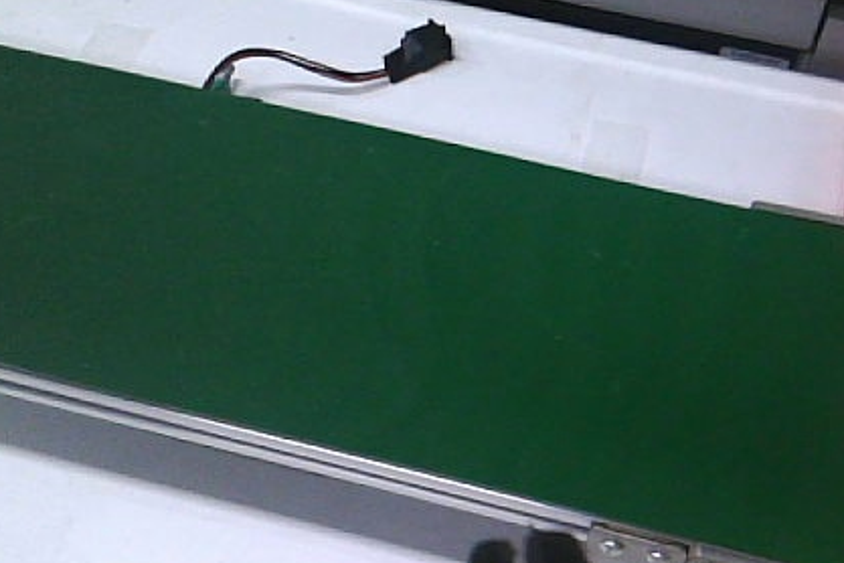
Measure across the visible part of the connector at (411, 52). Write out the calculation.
Real size ≈ 3.9 cm
Edges: (385, 66), (448, 35)
Apparent size = √((448 - 385)² + (66 - 35)²) = 70 px
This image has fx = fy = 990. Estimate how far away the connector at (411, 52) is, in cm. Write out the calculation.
Distance from the camera = focal length × real size / apparent size = 990 × 3.9 / 70 = 55.2 cm
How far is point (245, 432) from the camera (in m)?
0.343
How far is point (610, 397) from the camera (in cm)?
35.4
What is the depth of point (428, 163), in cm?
41.1
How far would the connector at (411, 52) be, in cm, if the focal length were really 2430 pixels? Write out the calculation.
Distance from the camera = focal length × real size / apparent size = 2430 × 3.9 / 70 = 135.4 cm
